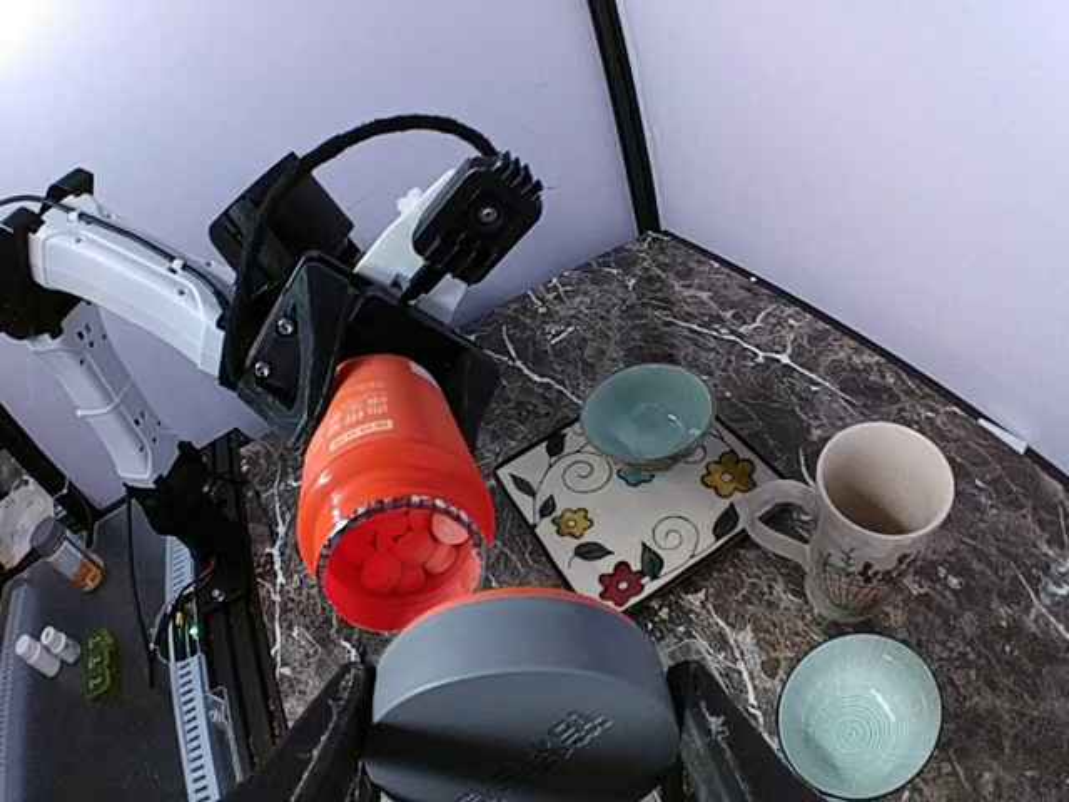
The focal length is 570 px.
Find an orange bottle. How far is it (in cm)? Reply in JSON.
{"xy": [391, 475], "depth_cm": 12.4}
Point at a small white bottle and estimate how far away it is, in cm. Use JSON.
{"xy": [64, 647], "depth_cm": 49.8}
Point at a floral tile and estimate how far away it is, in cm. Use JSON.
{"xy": [622, 533], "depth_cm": 47.9}
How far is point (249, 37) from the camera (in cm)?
52.5
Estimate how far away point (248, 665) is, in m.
0.475
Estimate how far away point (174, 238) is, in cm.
60.3
